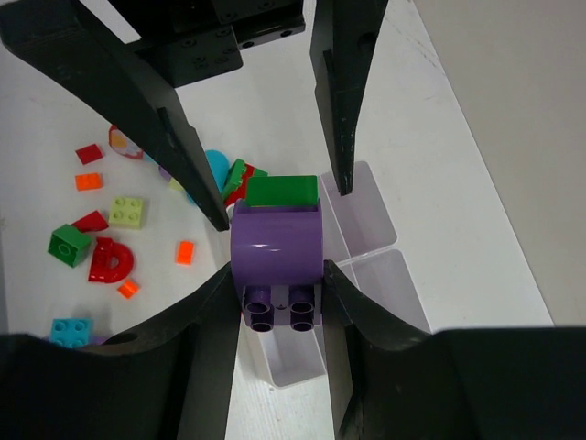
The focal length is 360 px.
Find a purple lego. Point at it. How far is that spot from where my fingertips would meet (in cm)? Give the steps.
Where the fingertips would meet: pixel (282, 269), depth ≈ 14.9 cm
Purple lego: pixel (277, 242), depth ≈ 12.6 cm
Ahead = object depth - fingertip depth = 12.6 - 14.9 = -2.3 cm
Right of the fingertips ≈ -0.1 cm
Down from the fingertips ≈ -1.2 cm
Distance = √(ahead² + right² + down²) = √((-2.3)² + (-0.1)² + (-1.2)²) = 2.6 cm
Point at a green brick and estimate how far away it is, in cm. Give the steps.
Position in the image: (276, 190)
Opposite edges: (246, 191), (317, 191)
Span in the image = 317 - 246 = 71 px
Actual span ≈ 3.1 cm
Distance from the camera = focal length × actual span / span in the image = 360 × 3.1 / 71 = 15.7 cm
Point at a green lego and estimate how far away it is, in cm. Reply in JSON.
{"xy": [70, 243], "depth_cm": 36.0}
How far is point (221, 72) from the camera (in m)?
0.188
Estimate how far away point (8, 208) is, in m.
0.384
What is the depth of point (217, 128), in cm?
49.0
